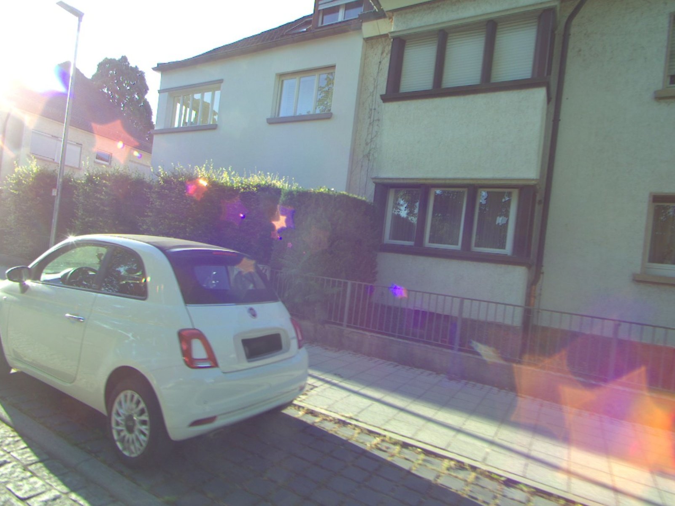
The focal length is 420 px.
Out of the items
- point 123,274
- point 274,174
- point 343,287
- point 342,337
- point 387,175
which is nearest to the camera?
point 123,274

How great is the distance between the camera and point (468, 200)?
8093 millimetres

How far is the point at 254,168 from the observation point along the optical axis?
11.7 metres

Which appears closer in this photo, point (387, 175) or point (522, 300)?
point (522, 300)

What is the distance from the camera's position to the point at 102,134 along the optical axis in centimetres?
2470

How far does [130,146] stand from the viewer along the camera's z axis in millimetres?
26534

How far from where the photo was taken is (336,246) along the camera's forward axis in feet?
23.7

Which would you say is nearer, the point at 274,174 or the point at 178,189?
the point at 178,189

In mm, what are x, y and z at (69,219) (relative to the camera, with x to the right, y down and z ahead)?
(-8477, -1031, 12811)

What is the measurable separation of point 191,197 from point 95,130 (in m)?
20.1

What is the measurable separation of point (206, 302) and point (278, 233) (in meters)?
4.94

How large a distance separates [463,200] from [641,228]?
10.1 feet

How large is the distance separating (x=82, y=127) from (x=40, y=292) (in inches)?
970

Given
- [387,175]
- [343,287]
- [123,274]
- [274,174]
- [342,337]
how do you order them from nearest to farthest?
1. [123,274]
2. [342,337]
3. [343,287]
4. [387,175]
5. [274,174]

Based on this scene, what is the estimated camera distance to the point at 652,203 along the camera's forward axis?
7.49 m

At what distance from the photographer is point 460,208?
9129 millimetres

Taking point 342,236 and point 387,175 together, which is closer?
point 342,236

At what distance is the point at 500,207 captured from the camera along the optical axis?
28.6ft

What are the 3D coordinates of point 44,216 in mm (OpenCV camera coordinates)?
(-8829, -1045, 12166)

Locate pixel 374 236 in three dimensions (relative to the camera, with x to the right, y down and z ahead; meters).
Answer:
(0.71, -0.31, 8.21)

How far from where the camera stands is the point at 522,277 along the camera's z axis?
24.8 ft

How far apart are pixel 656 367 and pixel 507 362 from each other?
290 centimetres

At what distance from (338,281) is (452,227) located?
3.39 metres
